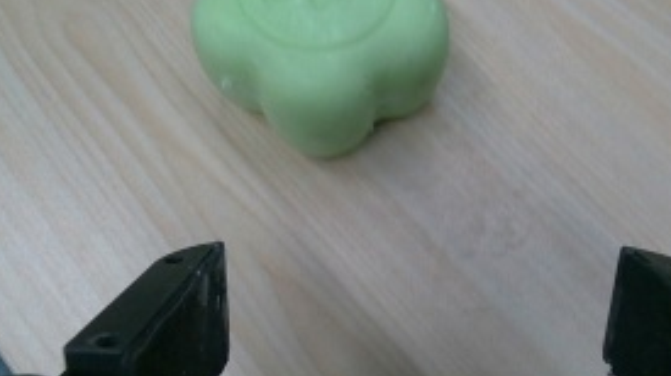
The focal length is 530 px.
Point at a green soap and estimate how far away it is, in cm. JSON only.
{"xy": [323, 35], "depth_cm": 12.4}
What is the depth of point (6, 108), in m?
0.16
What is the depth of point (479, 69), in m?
0.16
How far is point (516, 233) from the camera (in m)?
0.15
